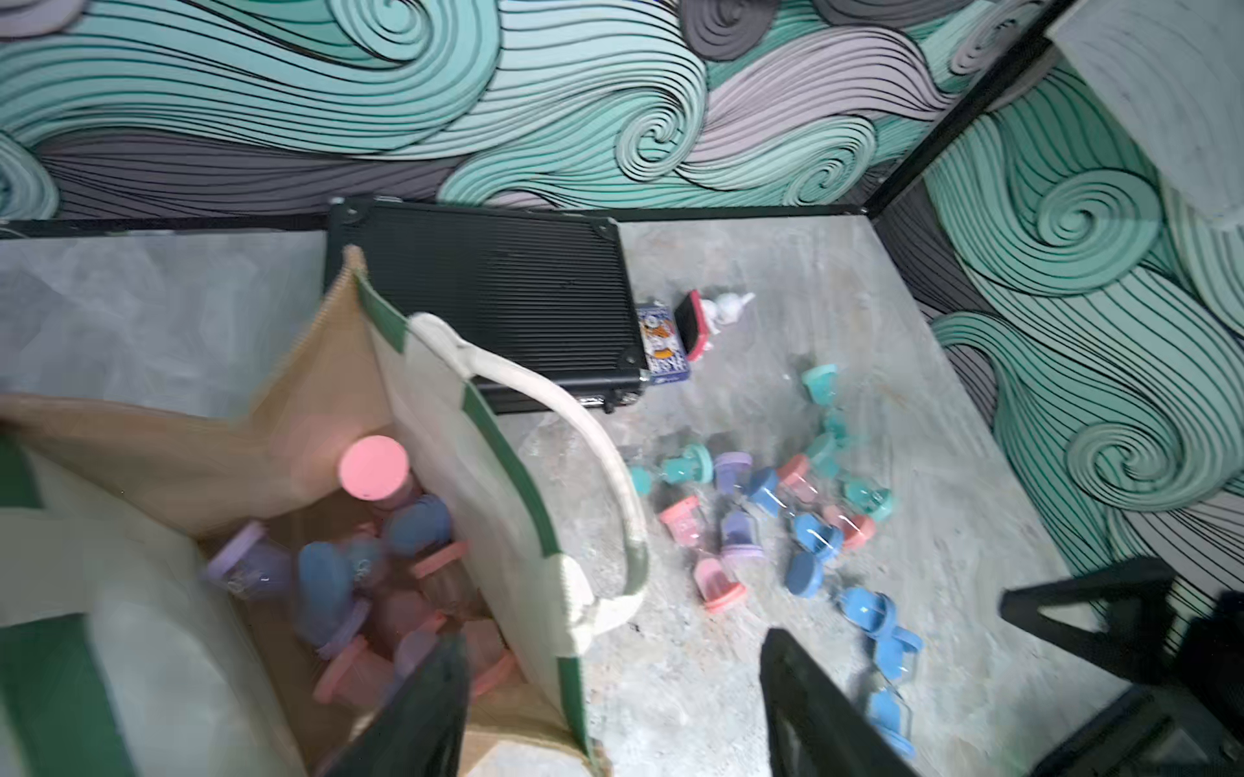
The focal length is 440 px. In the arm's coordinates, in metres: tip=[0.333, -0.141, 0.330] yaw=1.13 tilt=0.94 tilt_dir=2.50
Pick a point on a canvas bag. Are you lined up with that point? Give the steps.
Canvas bag: pixel (222, 487)
Going straight down, the gripper lands at: (547, 631)
Gap right in the image: about -0.178 m
Gap up in the image: about 0.068 m
Image right, in the arm's axes = (cos(yaw), sin(yaw)) = (cos(1.13), sin(1.13)) = (0.427, 0.904)
Image up, in the arm's axes = (-sin(yaw), cos(yaw)) = (-0.904, 0.427)
Move = gap right * image right + gap up * image up = -0.178 * (0.427, 0.904) + 0.068 * (-0.904, 0.427) = (-0.137, -0.132) m
Target = tip + move = (0.333, -0.141) + (-0.137, -0.132) = (0.196, -0.273) m
Distance to move = sqrt((-0.137)^2 + (-0.132)^2) = 0.190 m
Lined up (within 0.02 m)? 0.190 >= 0.02, so no
